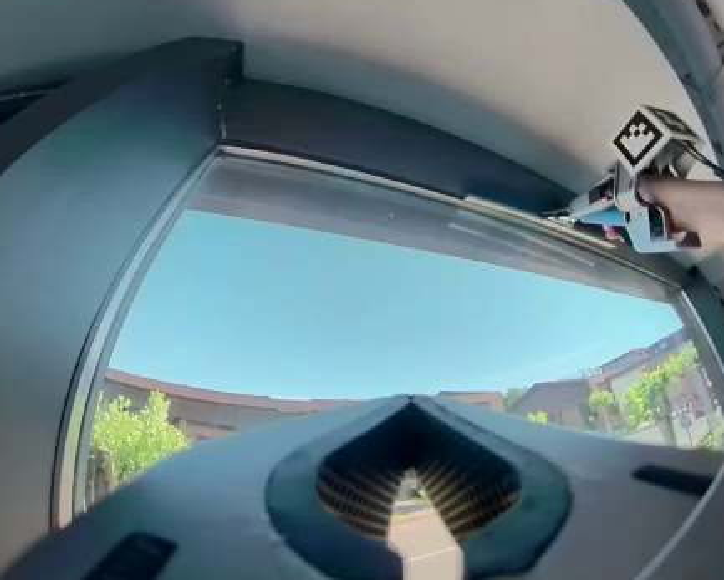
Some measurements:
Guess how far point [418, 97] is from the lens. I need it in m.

Approximately 0.266 metres.

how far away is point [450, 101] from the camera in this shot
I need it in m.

Approximately 0.264 metres.

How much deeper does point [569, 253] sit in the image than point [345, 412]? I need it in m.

0.335 metres behind.

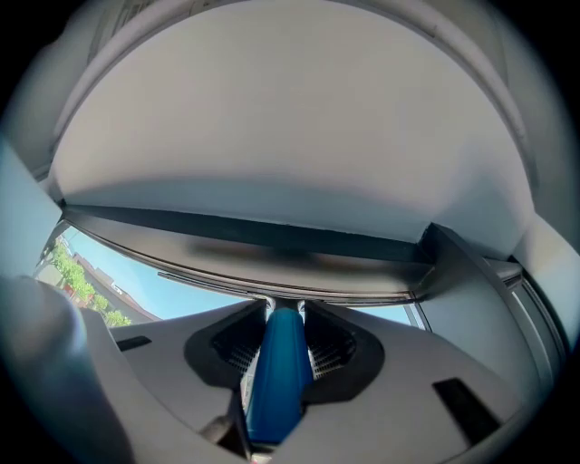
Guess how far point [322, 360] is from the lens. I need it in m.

Approximately 0.070 metres.

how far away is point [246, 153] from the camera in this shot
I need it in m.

Approximately 0.137 metres.

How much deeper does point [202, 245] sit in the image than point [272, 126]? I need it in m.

0.038 metres behind.

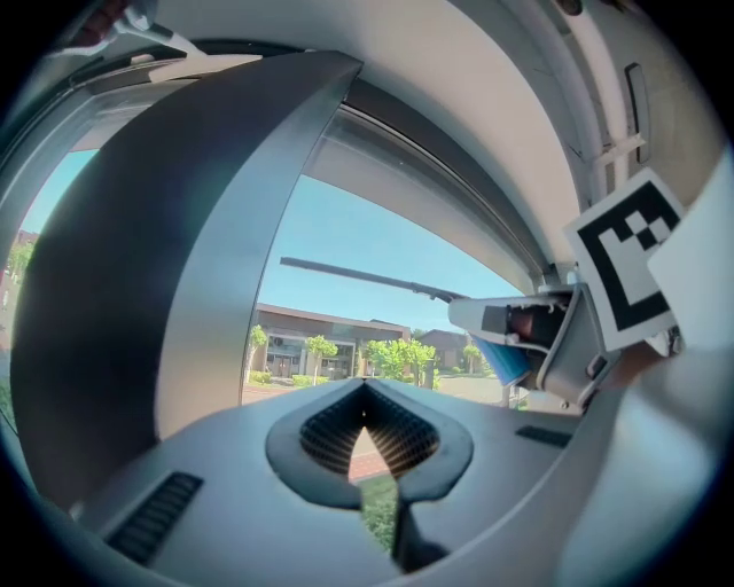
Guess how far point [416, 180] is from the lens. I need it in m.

Approximately 0.555 metres.

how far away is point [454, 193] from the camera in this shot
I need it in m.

Approximately 0.545 metres.

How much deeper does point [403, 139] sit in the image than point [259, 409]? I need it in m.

0.318 metres behind.

